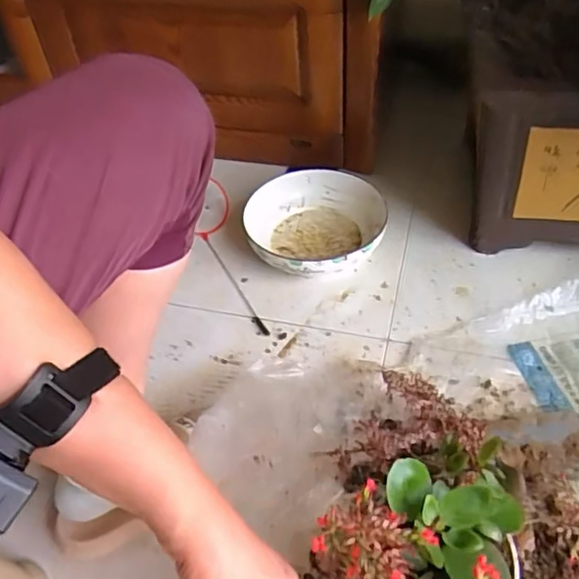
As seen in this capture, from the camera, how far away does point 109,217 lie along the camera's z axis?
1.352 feet

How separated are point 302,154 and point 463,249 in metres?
0.355

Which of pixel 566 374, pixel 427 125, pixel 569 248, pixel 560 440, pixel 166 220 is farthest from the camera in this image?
pixel 427 125

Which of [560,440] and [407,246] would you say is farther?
[407,246]

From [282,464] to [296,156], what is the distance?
2.138ft

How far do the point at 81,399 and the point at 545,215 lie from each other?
72.2 centimetres

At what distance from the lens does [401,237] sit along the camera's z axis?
97.8cm

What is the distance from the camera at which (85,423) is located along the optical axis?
328 millimetres

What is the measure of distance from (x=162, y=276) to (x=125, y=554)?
1.125 feet

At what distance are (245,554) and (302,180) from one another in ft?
2.387

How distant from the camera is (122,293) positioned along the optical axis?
47.0cm

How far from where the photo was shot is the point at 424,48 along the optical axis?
4.097 ft

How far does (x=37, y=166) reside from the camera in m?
0.385

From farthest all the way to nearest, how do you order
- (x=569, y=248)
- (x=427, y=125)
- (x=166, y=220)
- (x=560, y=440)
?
(x=427, y=125), (x=569, y=248), (x=560, y=440), (x=166, y=220)

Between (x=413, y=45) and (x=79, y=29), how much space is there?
68.1cm

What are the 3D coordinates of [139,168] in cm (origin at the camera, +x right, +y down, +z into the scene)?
(-10.5, -8.5, 40.9)

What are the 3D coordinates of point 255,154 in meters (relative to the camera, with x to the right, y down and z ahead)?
(-0.065, -0.258, 1.116)

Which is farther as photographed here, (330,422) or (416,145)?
(416,145)

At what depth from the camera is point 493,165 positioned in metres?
0.787

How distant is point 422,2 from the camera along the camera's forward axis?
112.1 cm

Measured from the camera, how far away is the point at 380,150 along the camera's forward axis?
4.105 ft

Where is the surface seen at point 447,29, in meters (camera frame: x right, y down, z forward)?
(0.315, -0.519, 1.159)

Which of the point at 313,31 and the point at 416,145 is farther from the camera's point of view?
the point at 416,145
